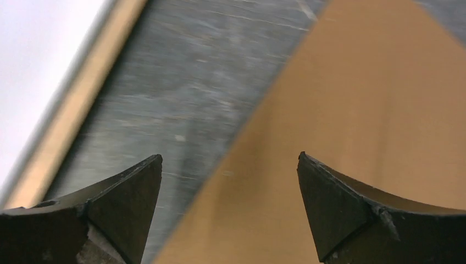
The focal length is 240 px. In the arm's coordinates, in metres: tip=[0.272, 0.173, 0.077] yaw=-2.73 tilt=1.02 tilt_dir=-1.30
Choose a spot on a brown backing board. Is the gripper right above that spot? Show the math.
Brown backing board: pixel (43, 165)
Spot straight below the gripper: (213, 159)
Gap right in the image ~ -0.127 m
Gap up in the image ~ -0.003 m
Image right, in the arm's axes = (cos(yaw), sin(yaw)) = (cos(-2.73), sin(-2.73)) = (-0.916, -0.400)
Image up, in the arm's axes = (-sin(yaw), cos(yaw)) = (0.400, -0.916)
Move = gap right * image right + gap up * image up = -0.127 * (-0.916, -0.400) + (-0.003) * (0.400, -0.916) = (0.115, 0.054) m
Goal = tip + move = (0.272, 0.173) + (0.115, 0.054) = (0.387, 0.227) m
Distance to move = sqrt(0.115**2 + 0.054**2) = 0.127 m
Lined up (within 0.02 m)? 0.127 >= 0.02, so no
